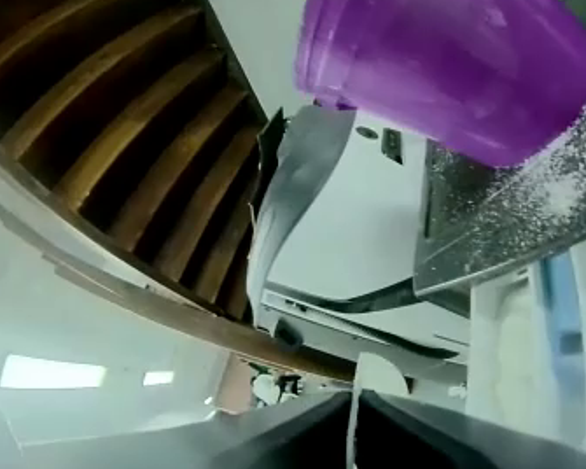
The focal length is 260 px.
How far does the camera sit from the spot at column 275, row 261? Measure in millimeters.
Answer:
542mm
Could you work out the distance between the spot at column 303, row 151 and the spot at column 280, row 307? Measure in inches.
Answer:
14.5in
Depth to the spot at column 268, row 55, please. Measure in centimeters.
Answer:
141.3cm
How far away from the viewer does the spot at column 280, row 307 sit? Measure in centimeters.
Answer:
64.6cm
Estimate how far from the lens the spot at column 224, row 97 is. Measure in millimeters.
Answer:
1603mm
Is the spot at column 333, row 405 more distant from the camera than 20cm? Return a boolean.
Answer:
False
